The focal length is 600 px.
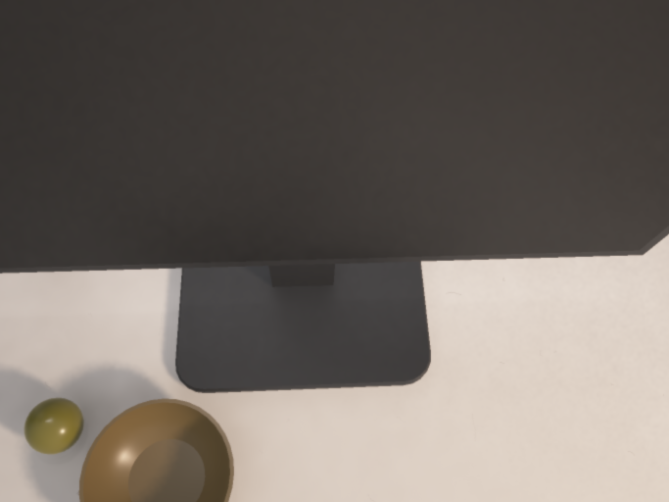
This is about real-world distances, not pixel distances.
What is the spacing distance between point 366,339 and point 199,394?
0.150m

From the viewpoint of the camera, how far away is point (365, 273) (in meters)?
0.551

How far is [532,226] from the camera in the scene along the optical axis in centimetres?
42.6

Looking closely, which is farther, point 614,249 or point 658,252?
point 658,252

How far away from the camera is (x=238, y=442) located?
499 millimetres

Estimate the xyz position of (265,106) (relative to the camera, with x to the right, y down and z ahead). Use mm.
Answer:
(-33, -70, 288)

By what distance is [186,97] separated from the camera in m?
0.280

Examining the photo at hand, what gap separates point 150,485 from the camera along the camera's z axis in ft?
1.576

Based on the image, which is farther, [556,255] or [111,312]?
[111,312]

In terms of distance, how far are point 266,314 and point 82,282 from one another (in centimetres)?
17.3

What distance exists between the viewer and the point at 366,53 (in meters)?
0.257

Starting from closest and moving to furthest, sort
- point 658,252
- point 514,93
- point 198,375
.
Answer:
point 514,93, point 198,375, point 658,252

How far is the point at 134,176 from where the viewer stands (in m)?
0.342

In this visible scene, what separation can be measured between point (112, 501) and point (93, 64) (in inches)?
13.78

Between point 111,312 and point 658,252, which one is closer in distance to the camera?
point 111,312

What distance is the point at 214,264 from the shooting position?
0.465 meters

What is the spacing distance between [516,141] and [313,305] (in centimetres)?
26.6

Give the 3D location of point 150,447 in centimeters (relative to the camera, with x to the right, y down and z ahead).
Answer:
(-14.9, 15.9, 49.2)

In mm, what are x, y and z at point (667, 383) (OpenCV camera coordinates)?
(292, 117, 528)

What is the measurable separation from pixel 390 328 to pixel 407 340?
1.8 cm

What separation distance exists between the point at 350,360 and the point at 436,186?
0.208m

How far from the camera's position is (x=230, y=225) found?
405mm

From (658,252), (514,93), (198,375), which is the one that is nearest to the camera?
(514,93)
